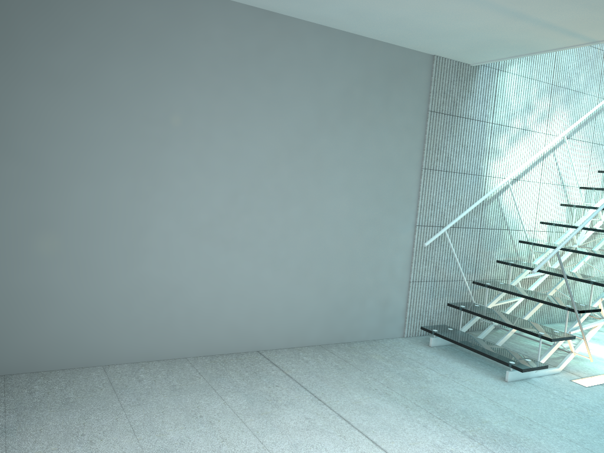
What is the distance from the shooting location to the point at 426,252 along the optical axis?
3.77 m

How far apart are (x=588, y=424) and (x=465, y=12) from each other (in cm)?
215

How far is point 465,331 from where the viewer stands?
3.73m

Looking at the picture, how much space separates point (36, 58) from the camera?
7.99ft

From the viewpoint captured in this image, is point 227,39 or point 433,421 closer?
point 433,421

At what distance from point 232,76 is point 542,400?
8.01ft

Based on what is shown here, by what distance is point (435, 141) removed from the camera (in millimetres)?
3701

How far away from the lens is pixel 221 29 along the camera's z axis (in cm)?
286

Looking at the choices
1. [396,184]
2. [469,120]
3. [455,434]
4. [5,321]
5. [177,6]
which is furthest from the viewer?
[469,120]

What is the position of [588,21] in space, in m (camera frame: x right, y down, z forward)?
(1.47, -0.96, 2.68)

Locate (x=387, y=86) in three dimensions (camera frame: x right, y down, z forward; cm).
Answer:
(56, -81, 346)

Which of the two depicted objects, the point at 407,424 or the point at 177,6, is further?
the point at 177,6

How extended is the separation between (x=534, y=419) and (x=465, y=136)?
2029mm

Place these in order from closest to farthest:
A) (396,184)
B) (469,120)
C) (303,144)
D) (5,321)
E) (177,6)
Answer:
1. (5,321)
2. (177,6)
3. (303,144)
4. (396,184)
5. (469,120)

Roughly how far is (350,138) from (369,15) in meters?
0.77

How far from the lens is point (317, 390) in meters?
2.66

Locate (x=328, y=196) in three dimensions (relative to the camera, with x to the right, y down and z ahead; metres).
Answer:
(0.17, -0.08, 3.31)

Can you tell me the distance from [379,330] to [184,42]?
7.39 ft

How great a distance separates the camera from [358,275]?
350 centimetres

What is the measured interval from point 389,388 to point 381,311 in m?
0.89

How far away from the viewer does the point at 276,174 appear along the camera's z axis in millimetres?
3117

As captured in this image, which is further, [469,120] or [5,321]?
[469,120]

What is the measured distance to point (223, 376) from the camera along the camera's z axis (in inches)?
108
